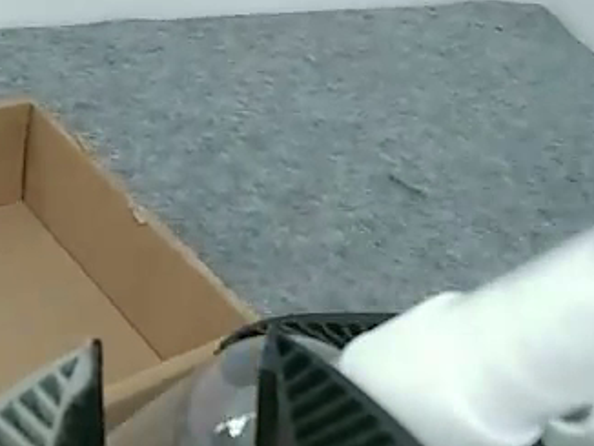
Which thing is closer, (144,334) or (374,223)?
(144,334)

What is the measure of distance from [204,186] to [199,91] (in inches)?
3.92

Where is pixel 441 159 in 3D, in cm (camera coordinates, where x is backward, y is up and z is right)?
(-52.3, 3.9, 8.8)

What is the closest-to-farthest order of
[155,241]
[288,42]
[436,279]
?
[155,241]
[436,279]
[288,42]

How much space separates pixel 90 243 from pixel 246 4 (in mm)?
337

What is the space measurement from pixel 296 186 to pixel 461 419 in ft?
1.087

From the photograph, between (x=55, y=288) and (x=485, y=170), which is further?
(x=485, y=170)

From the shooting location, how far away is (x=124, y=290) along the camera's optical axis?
319mm

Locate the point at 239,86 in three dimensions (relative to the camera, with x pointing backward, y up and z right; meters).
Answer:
(-0.519, 0.087, -0.036)

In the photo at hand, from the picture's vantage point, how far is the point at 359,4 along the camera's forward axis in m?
0.691

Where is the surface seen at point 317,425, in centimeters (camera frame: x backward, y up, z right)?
(-10.9, -2.7, 0.3)

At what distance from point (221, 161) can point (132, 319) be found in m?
0.146

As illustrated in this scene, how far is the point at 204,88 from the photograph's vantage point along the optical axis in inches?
19.81

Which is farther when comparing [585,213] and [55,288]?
[585,213]

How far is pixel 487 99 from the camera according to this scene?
2.022 ft

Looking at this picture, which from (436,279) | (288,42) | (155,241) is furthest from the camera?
(288,42)

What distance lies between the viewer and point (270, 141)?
478mm

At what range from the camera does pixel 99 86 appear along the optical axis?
46.7 centimetres

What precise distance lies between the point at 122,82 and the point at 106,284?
0.615ft

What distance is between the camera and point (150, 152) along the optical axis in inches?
16.90

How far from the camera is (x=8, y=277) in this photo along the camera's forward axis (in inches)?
12.71

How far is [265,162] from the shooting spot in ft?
1.498
